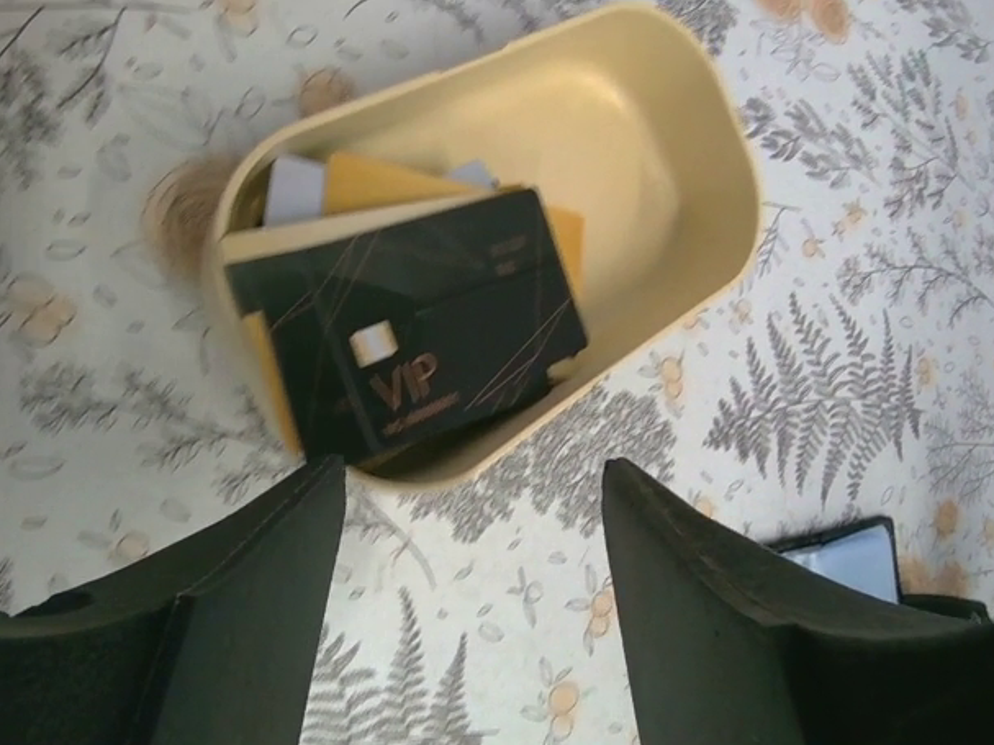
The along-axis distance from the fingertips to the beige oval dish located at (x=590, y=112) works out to 16.7 cm.
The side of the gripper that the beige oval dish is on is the right.
